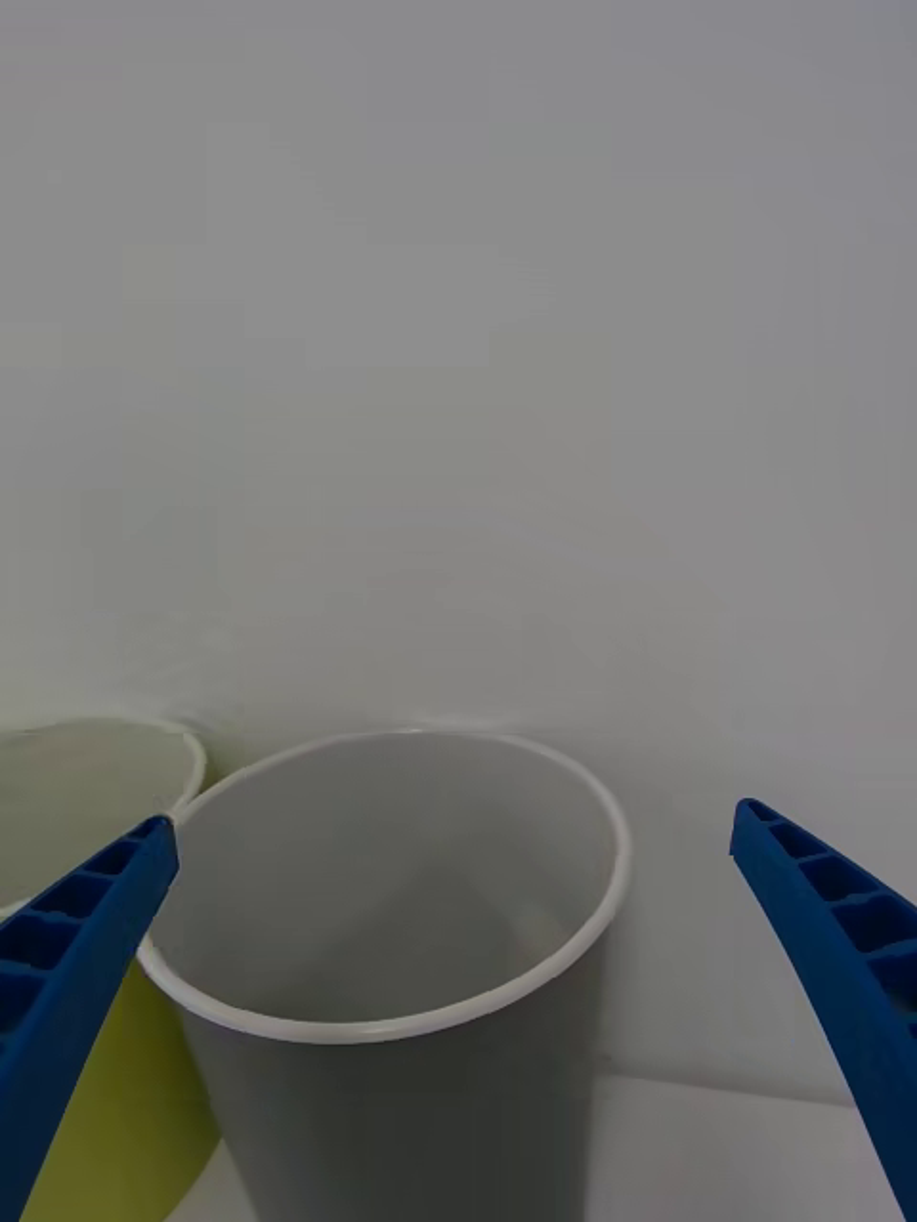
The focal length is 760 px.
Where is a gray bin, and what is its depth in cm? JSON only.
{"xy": [409, 974], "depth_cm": 41.7}
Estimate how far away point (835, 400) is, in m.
0.310
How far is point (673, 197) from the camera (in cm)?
30.4
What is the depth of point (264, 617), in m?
0.414
